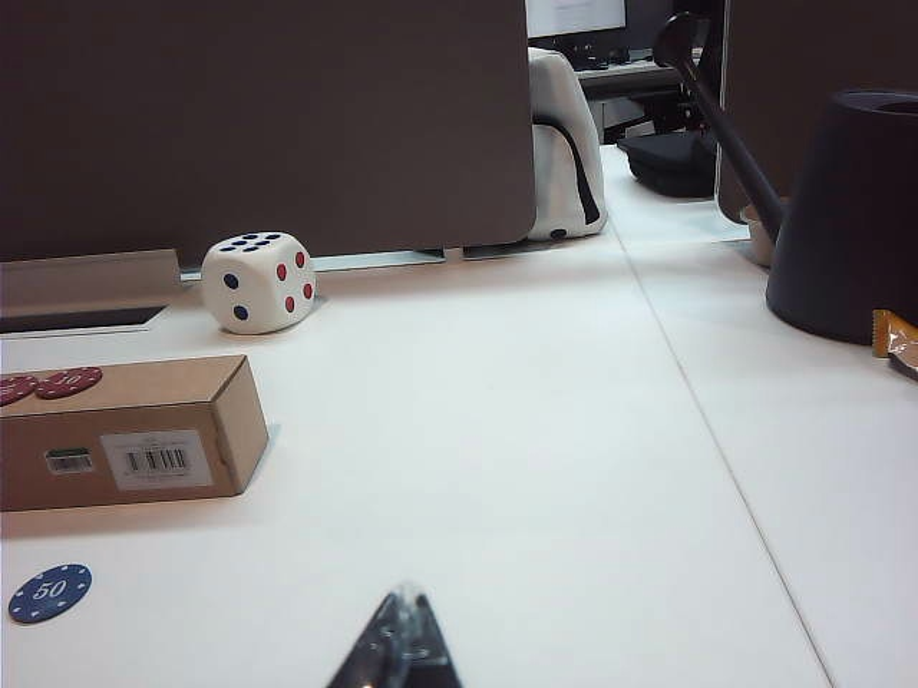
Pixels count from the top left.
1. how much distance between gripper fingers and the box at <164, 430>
The box at <164, 430> is located 33.7 centimetres from the end effector's fingertips.
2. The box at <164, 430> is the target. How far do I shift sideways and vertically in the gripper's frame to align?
To line the gripper up with the box at <164, 430> in its own frame, it should move 17.5 centimetres to the left and 16.5 centimetres down.
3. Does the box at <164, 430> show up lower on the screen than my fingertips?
No.
